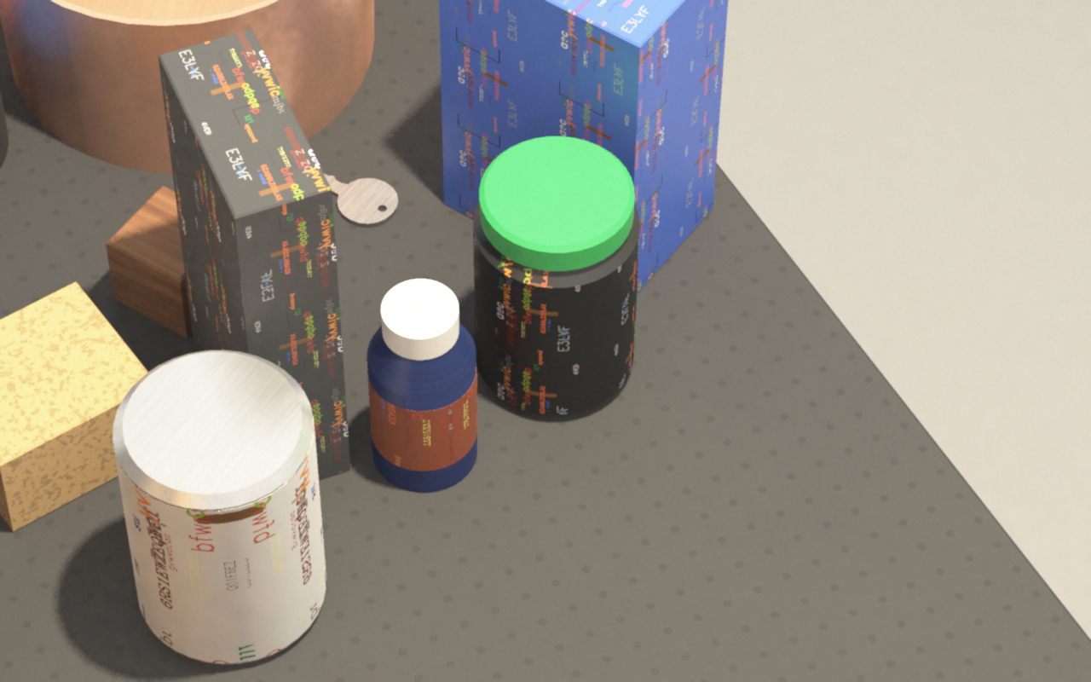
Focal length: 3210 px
sensor-to-point column 684, row 326 distance: 1.4 m.
sensor-to-jar at column 555, row 275 distance: 1.3 m.
sensor-to-key at column 365, row 201 distance: 1.4 m.
sensor-to-box at column 256, row 226 distance: 1.2 m.
sensor-to-can at column 222, row 505 distance: 1.2 m.
